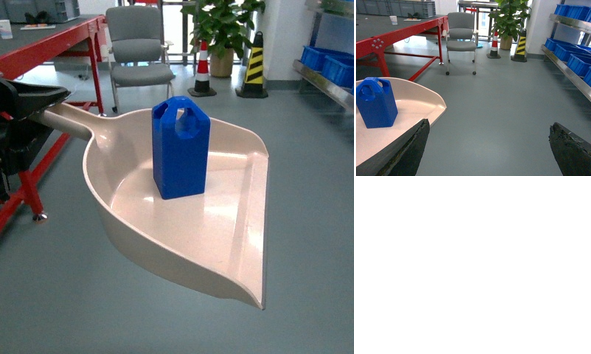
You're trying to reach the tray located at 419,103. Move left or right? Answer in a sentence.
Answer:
To reach the tray located at 419,103, the hand has to go left.
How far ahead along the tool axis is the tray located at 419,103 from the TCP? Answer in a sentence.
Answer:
The axial distance from the jaws to the tray located at 419,103 is 19.8 cm.
